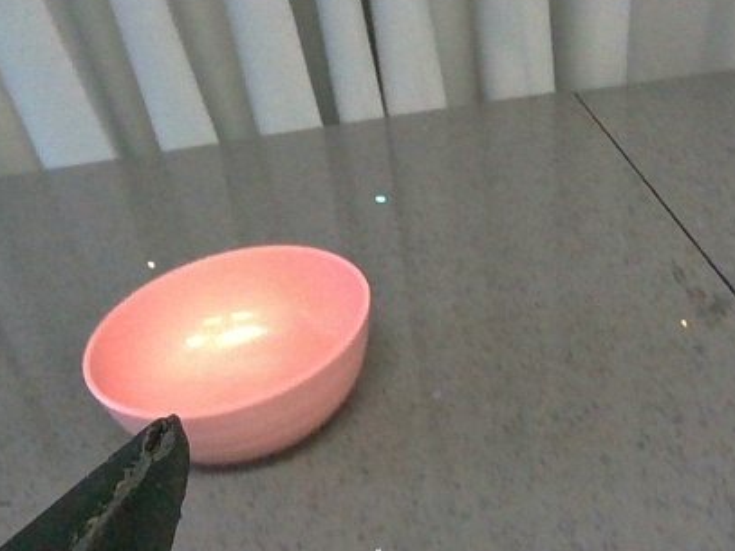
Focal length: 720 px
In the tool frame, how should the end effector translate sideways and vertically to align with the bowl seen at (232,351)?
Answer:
100 millimeters to the left and 167 millimeters down.
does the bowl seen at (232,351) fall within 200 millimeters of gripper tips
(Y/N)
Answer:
N.
